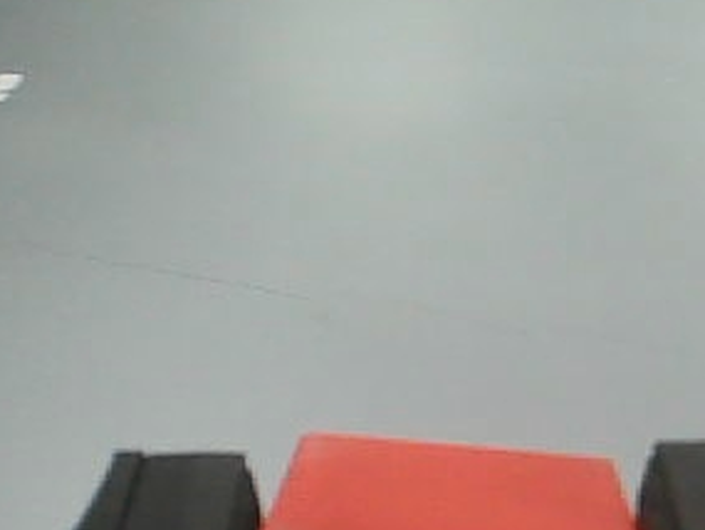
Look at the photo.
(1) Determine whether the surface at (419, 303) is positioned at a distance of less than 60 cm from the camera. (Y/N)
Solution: N.
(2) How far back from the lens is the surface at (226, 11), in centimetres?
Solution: Maybe 202 cm.
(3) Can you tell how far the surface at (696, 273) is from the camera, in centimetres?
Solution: Somewhere near 148 cm.
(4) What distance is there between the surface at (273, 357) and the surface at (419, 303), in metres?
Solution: Just about 0.19 m.
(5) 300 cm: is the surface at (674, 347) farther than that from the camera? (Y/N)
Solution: N.
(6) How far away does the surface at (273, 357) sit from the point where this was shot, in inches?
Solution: Around 57 in.
